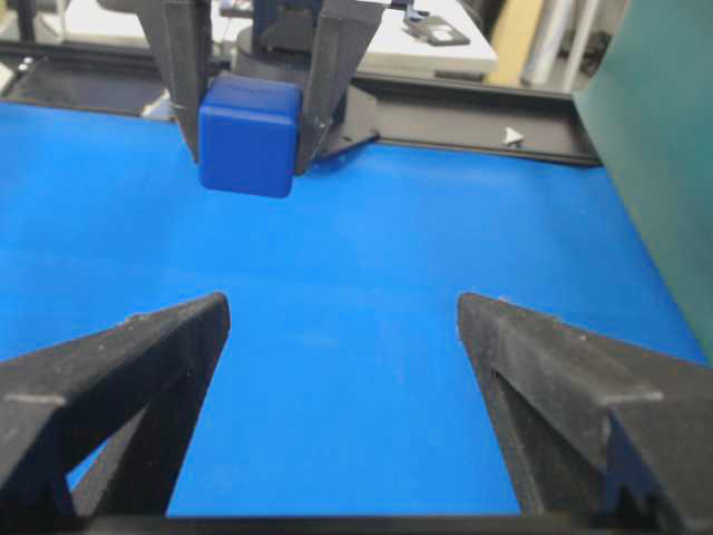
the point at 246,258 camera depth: 608 millimetres
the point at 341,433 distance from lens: 484 millimetres
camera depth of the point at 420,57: 1106 millimetres
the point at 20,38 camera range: 848 millimetres
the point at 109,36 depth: 1043 millimetres
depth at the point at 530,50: 2438 millimetres
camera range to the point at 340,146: 744 millimetres
